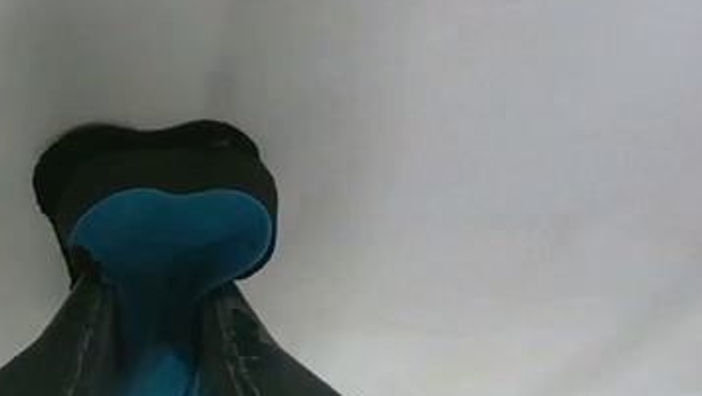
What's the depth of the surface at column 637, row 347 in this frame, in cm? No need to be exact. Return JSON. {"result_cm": 22}
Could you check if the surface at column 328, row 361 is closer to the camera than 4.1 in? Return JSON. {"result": false}
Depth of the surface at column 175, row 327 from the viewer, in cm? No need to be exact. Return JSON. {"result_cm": 13}
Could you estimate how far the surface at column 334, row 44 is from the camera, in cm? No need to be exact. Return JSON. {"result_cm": 13}
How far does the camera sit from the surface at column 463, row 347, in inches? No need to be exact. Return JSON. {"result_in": 8}
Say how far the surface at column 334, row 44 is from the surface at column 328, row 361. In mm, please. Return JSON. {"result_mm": 83}
